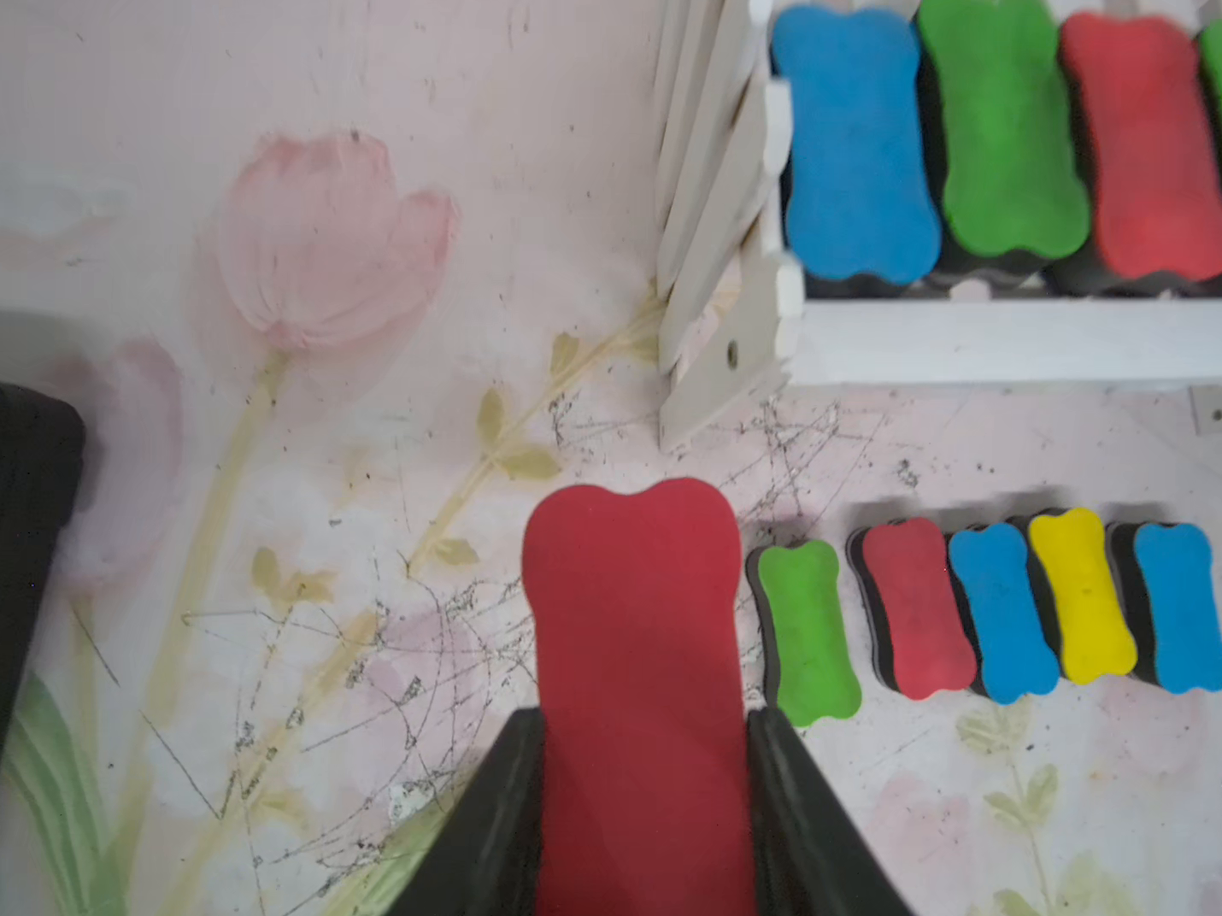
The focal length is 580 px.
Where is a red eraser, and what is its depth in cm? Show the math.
Pixel: (631, 566)
Endpoints: (545, 716), (742, 709)
Apparent size = sqrt((742 - 545)^2 + (716 - 709)^2) = 197 px
Real size ≈ 3.0 cm
Depth = focal length * real size / apparent size = 580 * 3.0 / 197 = 8.8 cm
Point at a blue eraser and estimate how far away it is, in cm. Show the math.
Pixel: (984, 551)
Endpoints: (973, 620), (1035, 604)
Apparent size = sqrt((1035 - 973)^2 + (620 - 604)^2) = 64 px
Real size ≈ 3.0 cm
Depth = focal length * real size / apparent size = 580 * 3.0 / 64 = 27.2 cm
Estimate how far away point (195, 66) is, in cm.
28.6
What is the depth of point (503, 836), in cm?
6.8
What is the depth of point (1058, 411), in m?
0.298
